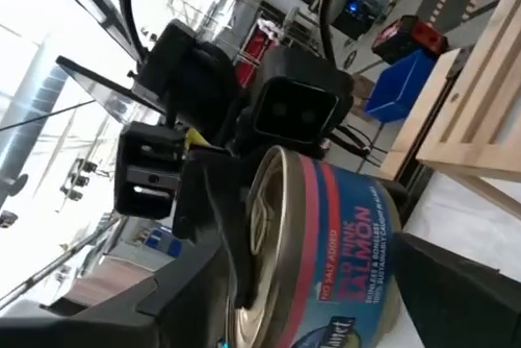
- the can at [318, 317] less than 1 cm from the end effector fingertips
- No.
